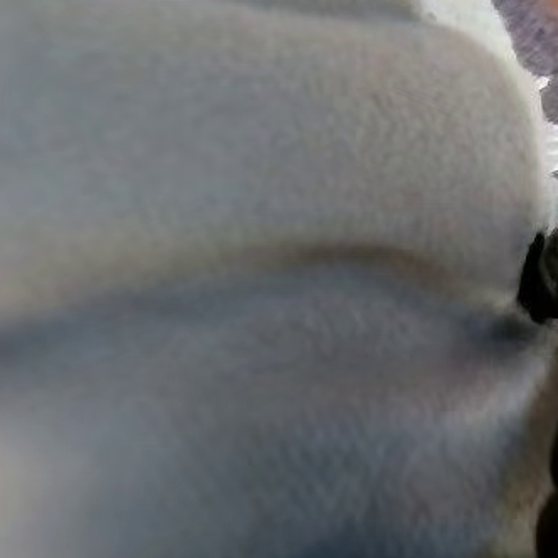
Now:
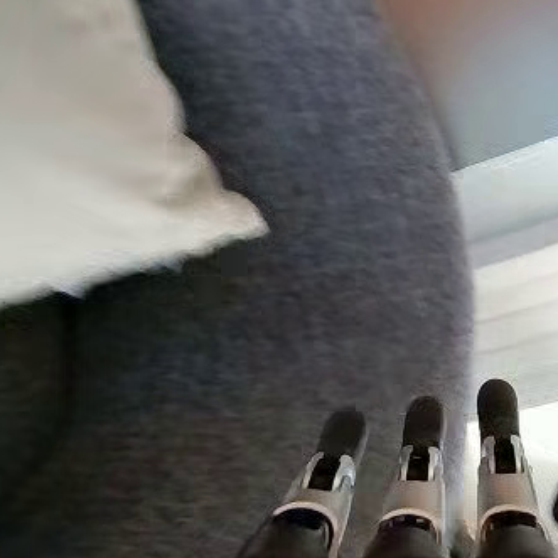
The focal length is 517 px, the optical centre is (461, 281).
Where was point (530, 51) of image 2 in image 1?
out of view
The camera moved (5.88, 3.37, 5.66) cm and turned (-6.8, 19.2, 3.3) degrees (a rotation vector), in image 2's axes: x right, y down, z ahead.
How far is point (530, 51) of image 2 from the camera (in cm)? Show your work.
Match in image 1: out of view, so can't triangulate
Estimated depth ≈ 63.1 cm
